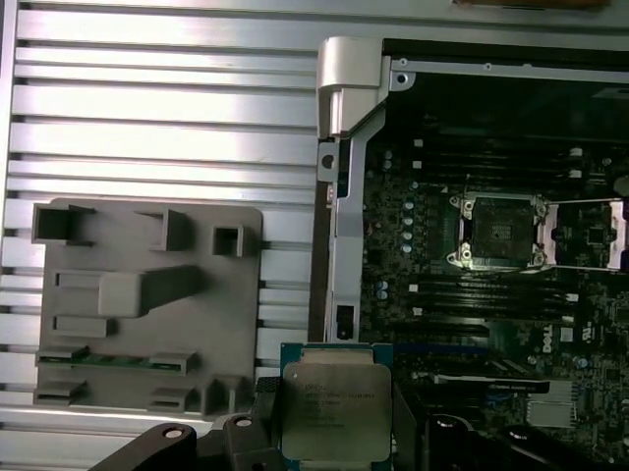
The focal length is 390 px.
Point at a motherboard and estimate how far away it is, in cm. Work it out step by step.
Pixel: (494, 264)
Opposite edges: (493, 427), (501, 140)
Size in the image = √((501 - 493)² + (427 - 140)²) = 287 px
True size ≈ 27.6 cm
Distance = focal length × true size / size in the image = 390 × 27.6 / 287 = 37.5 cm
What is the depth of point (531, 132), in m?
0.361
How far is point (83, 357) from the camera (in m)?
0.376
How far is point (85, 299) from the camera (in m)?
0.390
